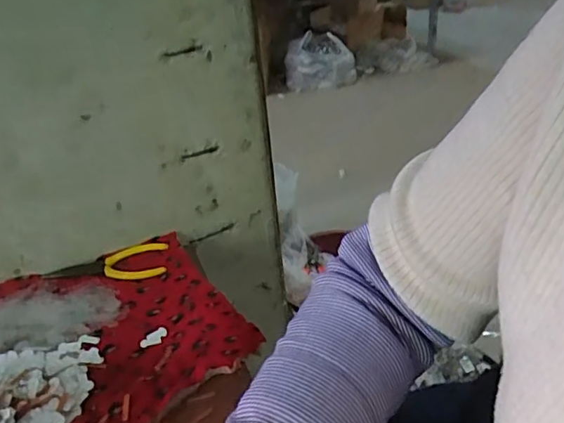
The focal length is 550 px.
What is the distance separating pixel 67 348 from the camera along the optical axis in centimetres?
47.3

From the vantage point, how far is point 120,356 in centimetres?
46.7

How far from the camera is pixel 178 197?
0.59 m

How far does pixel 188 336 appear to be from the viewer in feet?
1.56

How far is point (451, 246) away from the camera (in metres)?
0.31

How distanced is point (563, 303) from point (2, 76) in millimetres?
449

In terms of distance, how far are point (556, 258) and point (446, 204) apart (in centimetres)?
7.2

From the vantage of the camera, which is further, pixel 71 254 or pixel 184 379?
pixel 71 254

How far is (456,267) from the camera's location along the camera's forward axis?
0.32 meters

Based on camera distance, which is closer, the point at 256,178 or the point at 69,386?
the point at 69,386

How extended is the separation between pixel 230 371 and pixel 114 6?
0.30 meters

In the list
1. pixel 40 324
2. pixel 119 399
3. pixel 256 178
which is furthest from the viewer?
pixel 256 178

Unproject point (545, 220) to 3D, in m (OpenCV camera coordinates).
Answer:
(0.125, 0.004, 0.253)

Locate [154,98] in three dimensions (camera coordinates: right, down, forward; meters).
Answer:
(-0.123, -0.109, 0.536)

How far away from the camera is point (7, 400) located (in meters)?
0.42

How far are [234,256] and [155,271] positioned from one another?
0.399 feet

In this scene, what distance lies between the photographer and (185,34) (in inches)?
20.78

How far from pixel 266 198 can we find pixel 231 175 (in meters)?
0.06

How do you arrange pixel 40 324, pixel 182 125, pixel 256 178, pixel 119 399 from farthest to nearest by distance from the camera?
pixel 256 178 > pixel 182 125 > pixel 40 324 > pixel 119 399

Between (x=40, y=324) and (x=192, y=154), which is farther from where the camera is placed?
(x=192, y=154)

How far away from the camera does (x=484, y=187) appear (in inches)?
11.35

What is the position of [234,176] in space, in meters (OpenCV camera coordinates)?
(-0.052, -0.038, 0.610)

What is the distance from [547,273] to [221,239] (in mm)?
432
